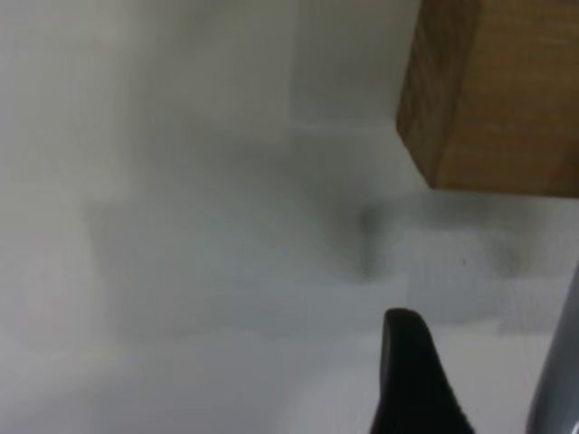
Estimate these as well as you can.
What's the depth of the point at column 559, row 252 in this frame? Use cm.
14.4 cm.
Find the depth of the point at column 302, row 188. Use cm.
13.1 cm.
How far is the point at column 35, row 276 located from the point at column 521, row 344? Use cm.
13.2 cm.
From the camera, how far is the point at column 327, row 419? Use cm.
17.1 cm.
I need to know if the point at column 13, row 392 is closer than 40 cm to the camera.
Yes.
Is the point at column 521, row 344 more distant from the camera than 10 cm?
Yes.
